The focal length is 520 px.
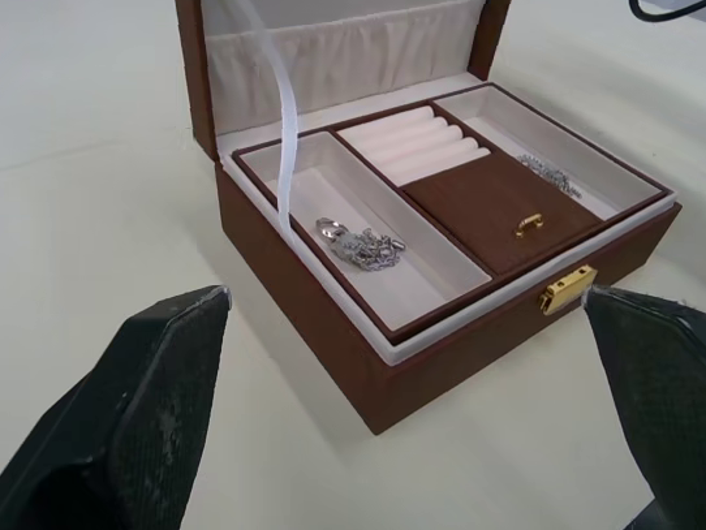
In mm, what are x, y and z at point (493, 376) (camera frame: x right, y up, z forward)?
(76, -61, 278)

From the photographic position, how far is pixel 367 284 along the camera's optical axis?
10.38 inches

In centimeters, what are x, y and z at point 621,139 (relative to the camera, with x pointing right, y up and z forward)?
(23.7, 11.0, 44.0)

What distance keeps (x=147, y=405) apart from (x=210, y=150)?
24.9 cm

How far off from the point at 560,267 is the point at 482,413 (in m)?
0.08

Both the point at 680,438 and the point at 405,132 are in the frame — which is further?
the point at 405,132

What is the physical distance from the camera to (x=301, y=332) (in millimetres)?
281

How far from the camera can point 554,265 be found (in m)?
0.25

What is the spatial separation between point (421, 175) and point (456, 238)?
0.173 ft

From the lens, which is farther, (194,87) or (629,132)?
(629,132)

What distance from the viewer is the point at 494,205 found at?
0.28 metres

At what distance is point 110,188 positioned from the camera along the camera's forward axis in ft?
1.16

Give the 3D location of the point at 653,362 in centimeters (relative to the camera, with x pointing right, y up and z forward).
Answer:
(4.7, -1.5, 7.8)

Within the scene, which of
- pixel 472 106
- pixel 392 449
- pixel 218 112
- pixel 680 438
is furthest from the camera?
pixel 472 106

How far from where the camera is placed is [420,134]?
326 mm

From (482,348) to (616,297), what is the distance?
16.6 cm

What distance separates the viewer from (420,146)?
0.32 metres

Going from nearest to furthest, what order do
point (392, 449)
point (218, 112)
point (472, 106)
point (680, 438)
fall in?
point (680, 438), point (392, 449), point (218, 112), point (472, 106)

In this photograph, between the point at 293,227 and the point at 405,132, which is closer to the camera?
the point at 293,227

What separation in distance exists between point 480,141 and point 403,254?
102 mm

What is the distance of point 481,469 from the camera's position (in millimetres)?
243

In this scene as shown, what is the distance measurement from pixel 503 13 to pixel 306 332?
266 millimetres

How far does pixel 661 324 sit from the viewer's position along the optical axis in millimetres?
75
